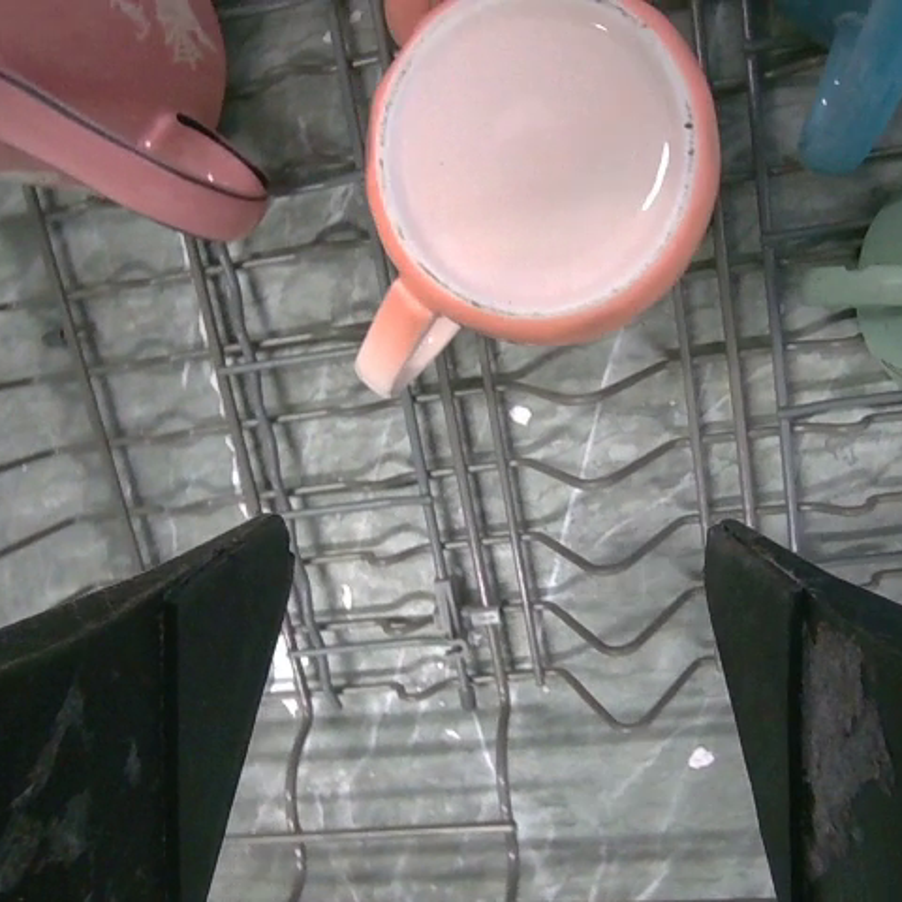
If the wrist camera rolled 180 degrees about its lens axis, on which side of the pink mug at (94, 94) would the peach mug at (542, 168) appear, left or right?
Left
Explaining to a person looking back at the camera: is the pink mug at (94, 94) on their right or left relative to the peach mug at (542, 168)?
Right
